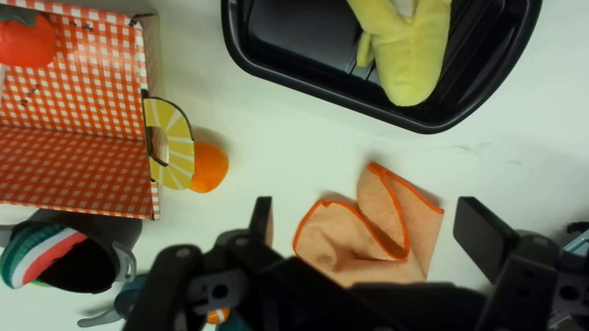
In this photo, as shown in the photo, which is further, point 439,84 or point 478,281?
point 478,281

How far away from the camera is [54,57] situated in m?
0.32

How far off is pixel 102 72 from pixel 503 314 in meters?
0.36

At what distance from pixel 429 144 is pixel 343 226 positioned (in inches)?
6.02

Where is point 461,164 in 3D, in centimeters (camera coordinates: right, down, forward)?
(19.2, -0.3, 39.4)

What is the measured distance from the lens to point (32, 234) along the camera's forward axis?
1.120 feet

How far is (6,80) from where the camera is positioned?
13.06 inches

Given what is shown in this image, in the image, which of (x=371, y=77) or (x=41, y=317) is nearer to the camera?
(x=371, y=77)

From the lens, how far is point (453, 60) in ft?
1.04

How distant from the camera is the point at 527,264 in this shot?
9.6 cm

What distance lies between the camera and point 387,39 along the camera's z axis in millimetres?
256

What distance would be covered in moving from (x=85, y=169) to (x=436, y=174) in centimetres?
38.3

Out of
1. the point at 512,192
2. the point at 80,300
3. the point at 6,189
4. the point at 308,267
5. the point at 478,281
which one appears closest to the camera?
the point at 308,267

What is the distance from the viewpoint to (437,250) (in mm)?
484

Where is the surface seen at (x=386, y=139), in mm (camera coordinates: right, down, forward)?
(100, -31, 374)

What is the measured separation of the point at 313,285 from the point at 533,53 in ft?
1.14

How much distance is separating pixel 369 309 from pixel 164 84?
0.32m

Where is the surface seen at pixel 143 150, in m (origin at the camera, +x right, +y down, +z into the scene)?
(-0.164, -0.018, 0.363)

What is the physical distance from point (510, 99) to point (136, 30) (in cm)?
34.6

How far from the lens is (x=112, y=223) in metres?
0.38

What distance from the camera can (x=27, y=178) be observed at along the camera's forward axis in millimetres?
318

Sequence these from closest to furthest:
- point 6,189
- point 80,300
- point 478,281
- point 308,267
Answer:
point 308,267 → point 6,189 → point 478,281 → point 80,300

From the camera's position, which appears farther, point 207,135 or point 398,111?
point 207,135
